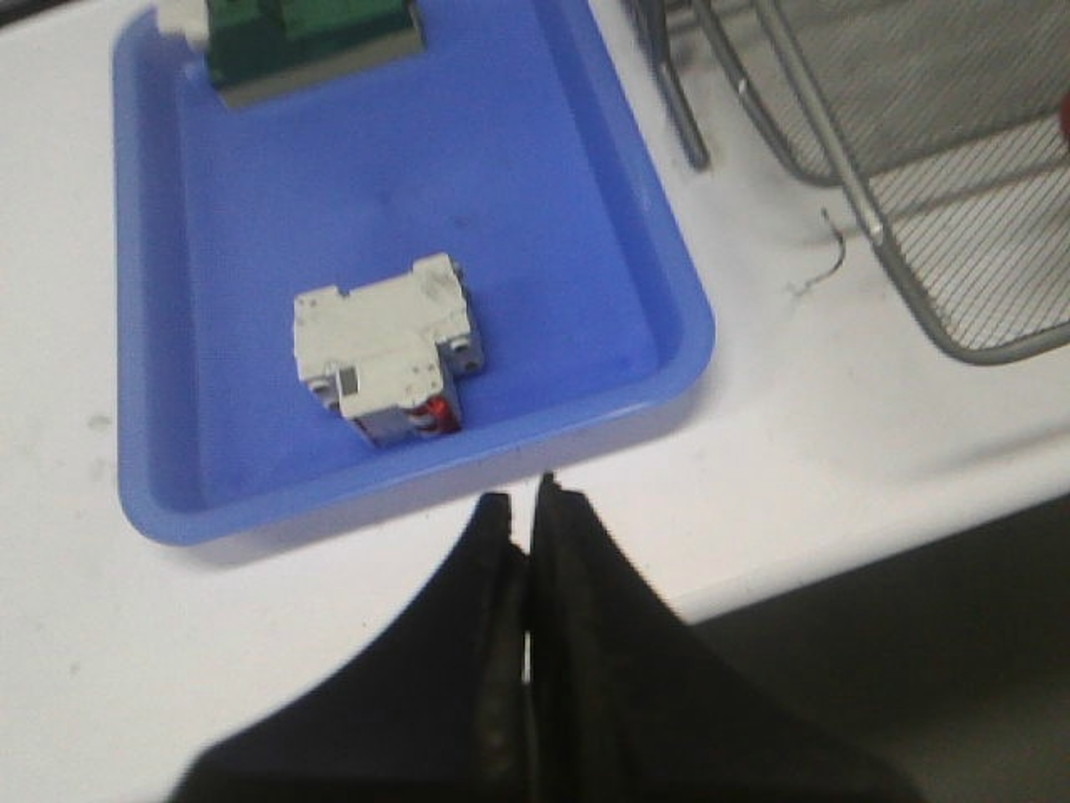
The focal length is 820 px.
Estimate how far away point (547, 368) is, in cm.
36.9
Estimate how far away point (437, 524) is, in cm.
34.6
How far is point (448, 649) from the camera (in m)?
0.08
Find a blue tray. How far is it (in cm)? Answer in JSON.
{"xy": [489, 149], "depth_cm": 43.2}
